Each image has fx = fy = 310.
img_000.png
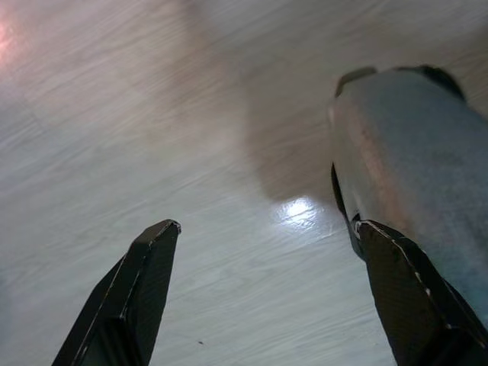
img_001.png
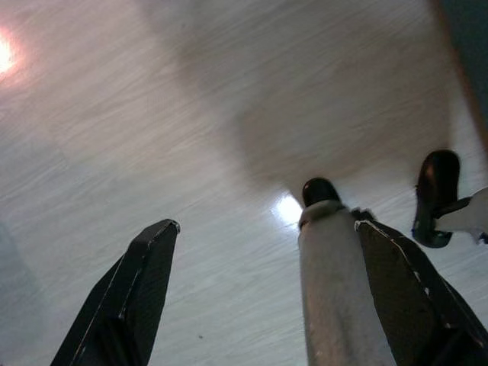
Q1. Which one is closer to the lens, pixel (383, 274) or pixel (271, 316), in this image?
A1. pixel (383, 274)

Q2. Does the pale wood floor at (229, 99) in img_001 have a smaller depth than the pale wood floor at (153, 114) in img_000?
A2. no

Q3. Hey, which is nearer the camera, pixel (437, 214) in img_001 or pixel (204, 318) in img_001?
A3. pixel (437, 214) in img_001

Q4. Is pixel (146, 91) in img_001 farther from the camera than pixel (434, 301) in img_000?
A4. yes

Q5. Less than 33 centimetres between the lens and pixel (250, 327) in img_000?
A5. no

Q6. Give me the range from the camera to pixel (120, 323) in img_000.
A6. approximately 6.6 centimetres

